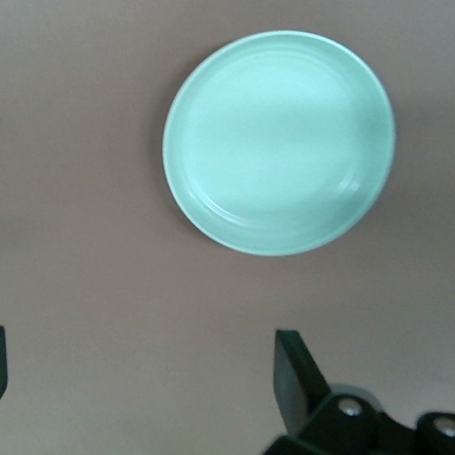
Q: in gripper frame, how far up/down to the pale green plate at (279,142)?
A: up 58 millimeters
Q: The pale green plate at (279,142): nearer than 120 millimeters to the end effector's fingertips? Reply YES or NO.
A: NO
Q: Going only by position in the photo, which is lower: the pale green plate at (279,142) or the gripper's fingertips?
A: the gripper's fingertips
